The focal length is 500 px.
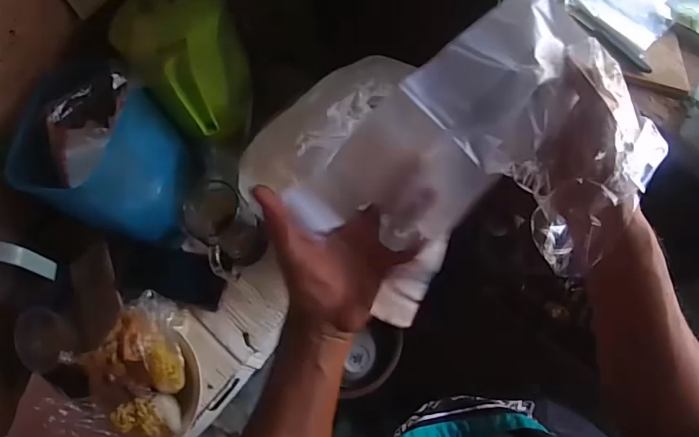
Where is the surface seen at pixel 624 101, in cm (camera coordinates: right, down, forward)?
(19.7, -8.8, 31.9)

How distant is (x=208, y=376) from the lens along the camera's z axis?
64.0cm

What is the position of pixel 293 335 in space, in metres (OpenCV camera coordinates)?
(-0.048, 0.099, 0.418)

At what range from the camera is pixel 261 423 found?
40.7cm

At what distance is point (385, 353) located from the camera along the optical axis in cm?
125.4

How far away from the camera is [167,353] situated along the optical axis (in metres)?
0.551

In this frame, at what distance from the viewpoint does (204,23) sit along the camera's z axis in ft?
1.750

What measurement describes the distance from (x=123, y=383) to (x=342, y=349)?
0.308 m

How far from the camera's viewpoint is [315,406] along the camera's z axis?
1.351 feet

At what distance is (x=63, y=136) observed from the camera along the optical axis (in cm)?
51.2

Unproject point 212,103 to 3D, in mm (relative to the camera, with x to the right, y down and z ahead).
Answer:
(-167, -142, 588)

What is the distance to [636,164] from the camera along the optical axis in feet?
1.012

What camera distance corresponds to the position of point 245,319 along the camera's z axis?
2.131ft
